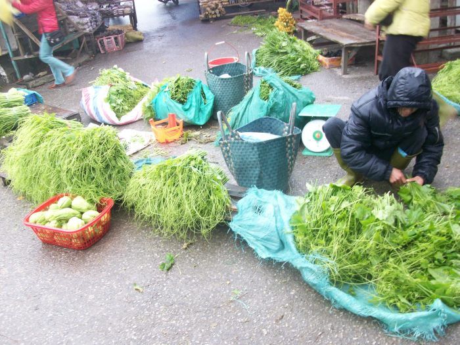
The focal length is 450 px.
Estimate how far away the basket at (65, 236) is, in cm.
271.1
